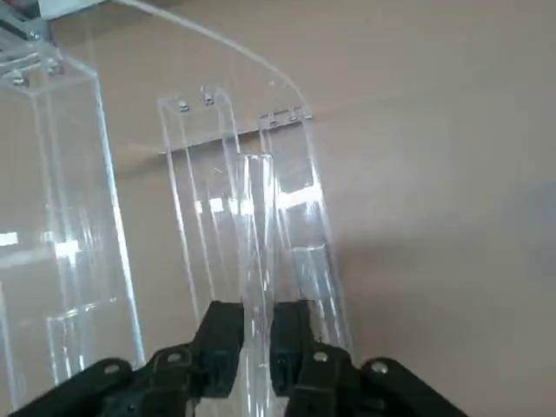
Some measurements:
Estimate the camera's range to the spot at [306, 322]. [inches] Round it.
The camera is 5 in from the spot at [306, 322].

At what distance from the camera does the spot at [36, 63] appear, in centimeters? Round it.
Its depth is about 38 cm.

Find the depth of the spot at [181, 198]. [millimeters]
The camera is 341 mm from the spot at [181, 198].

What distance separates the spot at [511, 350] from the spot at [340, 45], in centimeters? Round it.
32 cm or so.

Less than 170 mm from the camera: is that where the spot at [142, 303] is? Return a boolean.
False

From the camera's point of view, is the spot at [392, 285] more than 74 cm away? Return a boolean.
False

